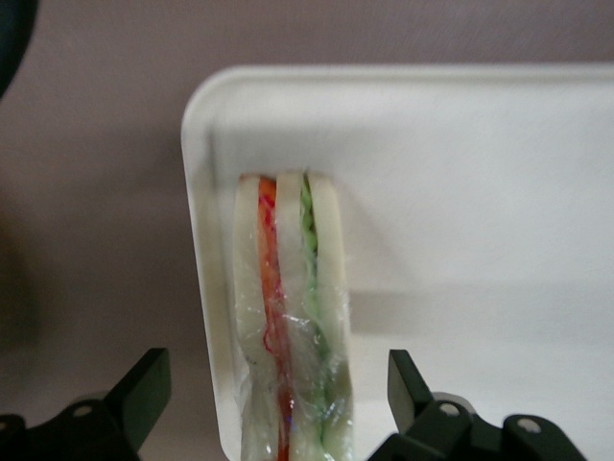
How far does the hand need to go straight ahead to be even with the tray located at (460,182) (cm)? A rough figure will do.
3

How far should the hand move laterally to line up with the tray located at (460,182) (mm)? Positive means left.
-85

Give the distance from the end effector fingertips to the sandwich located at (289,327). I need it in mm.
19

